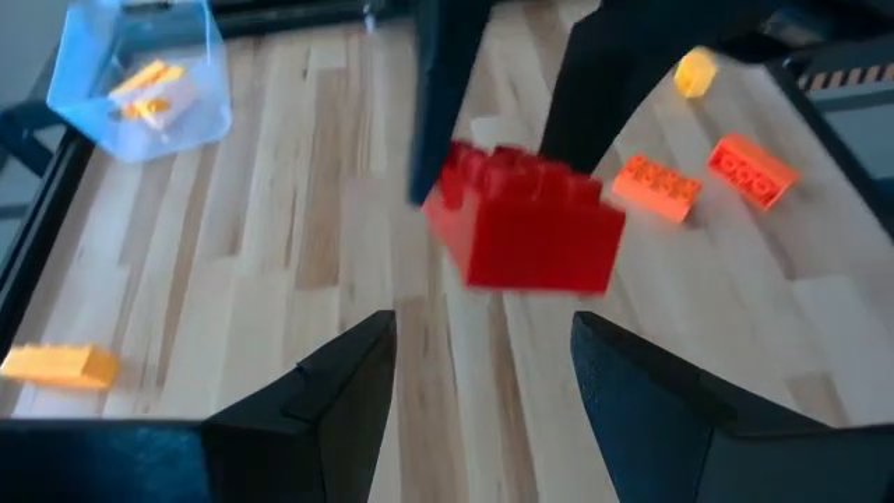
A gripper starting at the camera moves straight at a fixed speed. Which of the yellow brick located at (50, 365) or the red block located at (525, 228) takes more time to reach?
The yellow brick

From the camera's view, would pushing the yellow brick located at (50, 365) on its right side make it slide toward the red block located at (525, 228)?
No

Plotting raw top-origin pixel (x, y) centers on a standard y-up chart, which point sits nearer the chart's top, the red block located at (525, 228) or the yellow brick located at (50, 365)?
The yellow brick

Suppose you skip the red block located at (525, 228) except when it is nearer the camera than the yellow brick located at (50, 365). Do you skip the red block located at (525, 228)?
No

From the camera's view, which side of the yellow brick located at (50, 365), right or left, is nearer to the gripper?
Right

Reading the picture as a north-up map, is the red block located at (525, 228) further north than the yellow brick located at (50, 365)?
Yes

